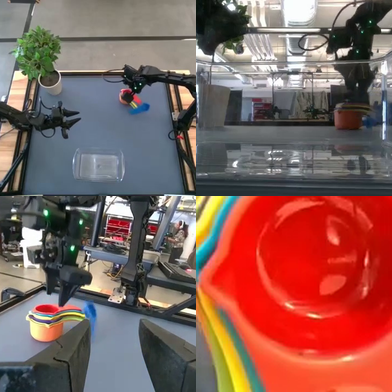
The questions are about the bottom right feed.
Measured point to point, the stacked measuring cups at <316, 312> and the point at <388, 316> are 2.4 centimeters apart.
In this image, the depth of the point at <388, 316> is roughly 13.9 centimeters.
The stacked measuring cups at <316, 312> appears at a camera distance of 14.7 centimeters.
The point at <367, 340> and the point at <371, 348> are 0.3 centimeters apart.
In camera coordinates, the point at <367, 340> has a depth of 14.0 centimeters.
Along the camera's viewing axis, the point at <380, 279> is 14.2 centimeters out.
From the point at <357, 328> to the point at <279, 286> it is 2.9 centimeters.
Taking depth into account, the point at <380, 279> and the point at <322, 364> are 3.3 centimeters apart.
